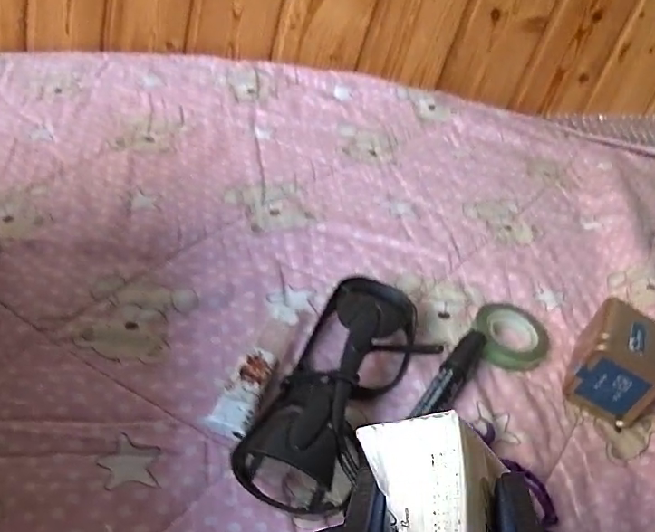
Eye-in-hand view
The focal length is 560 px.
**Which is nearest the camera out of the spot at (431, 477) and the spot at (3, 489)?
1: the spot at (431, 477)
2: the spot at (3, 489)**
1

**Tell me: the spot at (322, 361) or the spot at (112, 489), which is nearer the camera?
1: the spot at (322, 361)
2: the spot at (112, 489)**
2

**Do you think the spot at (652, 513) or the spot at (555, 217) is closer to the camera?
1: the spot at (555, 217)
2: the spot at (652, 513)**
2

